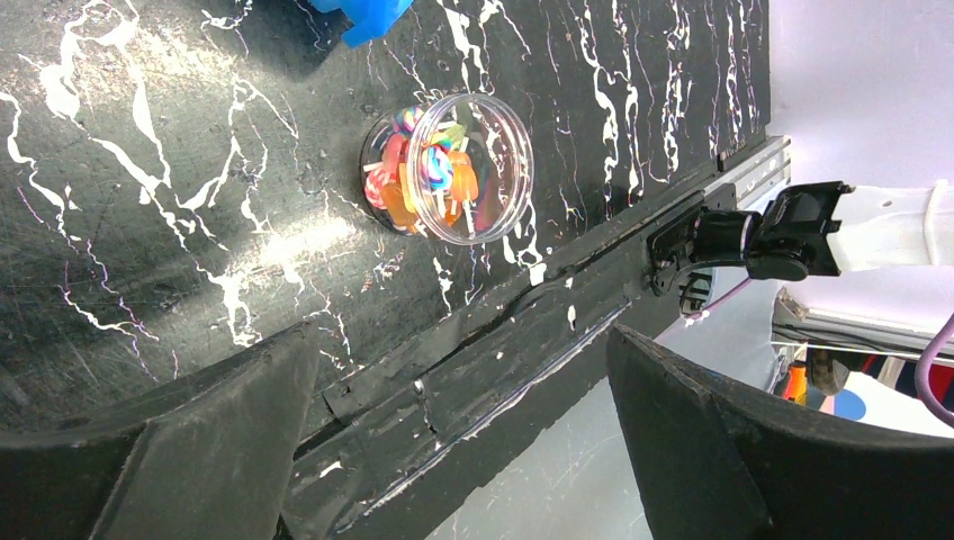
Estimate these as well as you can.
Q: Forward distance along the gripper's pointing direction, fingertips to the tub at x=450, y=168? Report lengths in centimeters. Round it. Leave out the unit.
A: 14
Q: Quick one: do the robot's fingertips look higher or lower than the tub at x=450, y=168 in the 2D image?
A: lower
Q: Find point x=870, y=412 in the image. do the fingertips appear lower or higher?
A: higher
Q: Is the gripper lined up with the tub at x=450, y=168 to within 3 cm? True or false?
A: false
